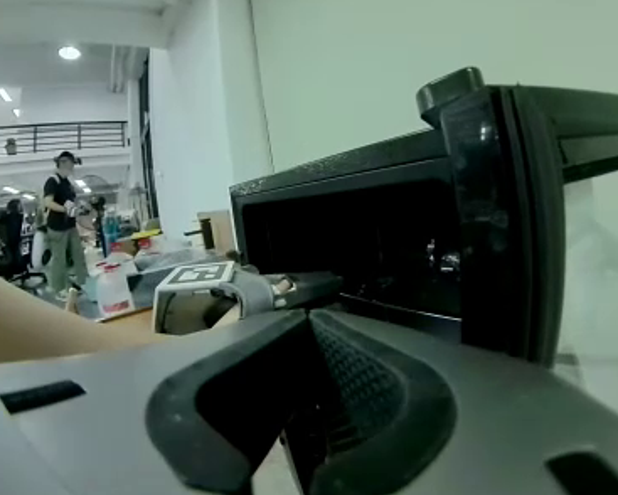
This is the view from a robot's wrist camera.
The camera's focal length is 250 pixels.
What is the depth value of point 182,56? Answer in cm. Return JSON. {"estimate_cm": 144.1}
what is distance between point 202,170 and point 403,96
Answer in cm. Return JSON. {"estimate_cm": 121.6}
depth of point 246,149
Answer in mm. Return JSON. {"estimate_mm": 1155}
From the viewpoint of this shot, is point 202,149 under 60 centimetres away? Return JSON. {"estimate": false}
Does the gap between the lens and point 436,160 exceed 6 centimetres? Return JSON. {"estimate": true}
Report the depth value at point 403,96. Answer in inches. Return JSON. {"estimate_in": 25.5}
